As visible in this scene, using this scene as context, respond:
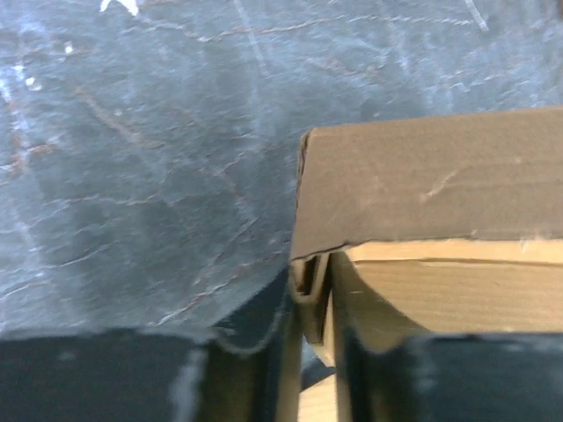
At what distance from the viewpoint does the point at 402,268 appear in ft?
0.606

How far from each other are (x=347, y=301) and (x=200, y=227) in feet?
0.244

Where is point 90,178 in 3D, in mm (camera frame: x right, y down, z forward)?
(-61, -11, 130)

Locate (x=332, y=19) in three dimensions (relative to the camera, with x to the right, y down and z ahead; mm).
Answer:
(25, -93, 183)

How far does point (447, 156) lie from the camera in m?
0.100

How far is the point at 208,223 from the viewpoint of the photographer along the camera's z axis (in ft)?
0.491

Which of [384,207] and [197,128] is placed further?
[197,128]

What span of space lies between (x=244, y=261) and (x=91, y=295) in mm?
55

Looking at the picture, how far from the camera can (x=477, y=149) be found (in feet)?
0.325

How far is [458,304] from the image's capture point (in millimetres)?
174

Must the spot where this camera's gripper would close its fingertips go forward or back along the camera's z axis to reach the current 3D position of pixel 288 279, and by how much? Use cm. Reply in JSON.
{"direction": "back", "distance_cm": 4.1}

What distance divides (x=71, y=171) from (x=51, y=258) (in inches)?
1.07

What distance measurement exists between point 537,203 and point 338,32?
0.442ft

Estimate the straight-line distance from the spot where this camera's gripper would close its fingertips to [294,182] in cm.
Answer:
3.9

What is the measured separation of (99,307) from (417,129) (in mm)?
115

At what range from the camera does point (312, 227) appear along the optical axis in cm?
9.8

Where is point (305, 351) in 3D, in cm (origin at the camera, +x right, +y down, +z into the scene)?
(1.1, 6.3, 17.1)

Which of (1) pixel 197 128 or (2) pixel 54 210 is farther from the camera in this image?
(1) pixel 197 128

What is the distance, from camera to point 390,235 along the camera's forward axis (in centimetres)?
9.2

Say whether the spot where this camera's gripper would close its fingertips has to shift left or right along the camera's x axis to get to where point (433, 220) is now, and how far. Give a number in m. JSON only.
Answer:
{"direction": "right", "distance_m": 0.024}

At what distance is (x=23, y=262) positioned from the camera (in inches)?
4.73

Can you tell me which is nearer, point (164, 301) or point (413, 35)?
point (164, 301)

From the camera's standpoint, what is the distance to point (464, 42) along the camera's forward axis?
0.242 metres

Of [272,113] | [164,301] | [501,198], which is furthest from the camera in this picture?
[272,113]

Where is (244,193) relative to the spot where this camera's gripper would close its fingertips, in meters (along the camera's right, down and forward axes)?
(-0.028, -0.026, 0.009)

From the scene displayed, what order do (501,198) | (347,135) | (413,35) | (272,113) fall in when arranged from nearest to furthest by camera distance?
(501,198) < (347,135) < (272,113) < (413,35)

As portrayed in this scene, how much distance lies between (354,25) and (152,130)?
0.387 ft
